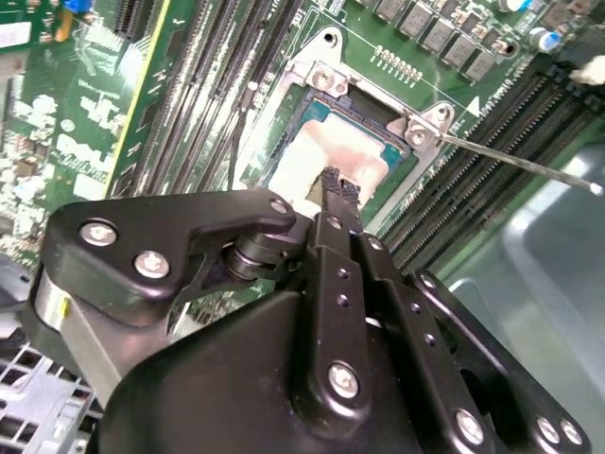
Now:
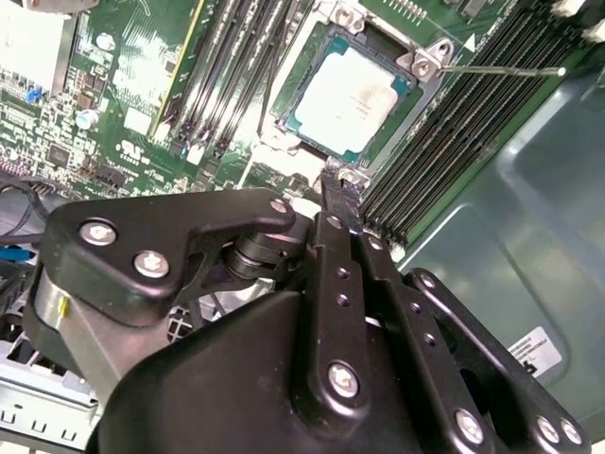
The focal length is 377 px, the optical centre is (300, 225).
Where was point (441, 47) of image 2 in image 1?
[440, 111]
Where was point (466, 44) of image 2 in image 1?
[469, 108]
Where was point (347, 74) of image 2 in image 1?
[328, 142]
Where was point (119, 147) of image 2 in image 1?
hidden
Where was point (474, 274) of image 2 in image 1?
hidden
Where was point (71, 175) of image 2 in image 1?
[19, 243]
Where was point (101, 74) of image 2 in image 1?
[43, 138]
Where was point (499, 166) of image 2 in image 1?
[506, 241]
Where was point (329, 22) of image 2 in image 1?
[306, 84]
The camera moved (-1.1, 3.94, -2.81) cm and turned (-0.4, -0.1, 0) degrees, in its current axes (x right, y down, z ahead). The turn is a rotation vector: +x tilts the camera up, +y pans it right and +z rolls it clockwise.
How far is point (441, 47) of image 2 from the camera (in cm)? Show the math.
Match in image 1: (440, 111)
Lens distortion: small
With the camera's turn undone = (440, 111) rotated by (0.4, 0.1, 0) degrees = (441, 108)
Parallax in y = 108 - 47 = 61 px
Pixels from centre = 108 - 225 = -117 px
Depth = (focal length × move down - pixels from centre × move ahead) / parallax = (377 × 3.94 - (-117) × (-2.81)) / 61 = (1485.38 - 328.77) / 61 = 1156.61 / 61 = 19.0 cm
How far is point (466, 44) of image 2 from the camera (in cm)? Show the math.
Match in image 1: (469, 108)
Lens distortion: small
With the camera's turn undone = (469, 108) rotated by (0.4, 0.1, 0) degrees = (470, 105)
Parallax in y = 105 - 44 = 61 px
Pixels from centre = 105 - 225 = -120 px
Depth = (focal length × move down - pixels from centre × move ahead) / parallax = (377 × 3.94 - (-120) × (-2.81)) / 61 = (1485.38 - 337.2) / 61 = 1148.18 / 61 = 18.8 cm
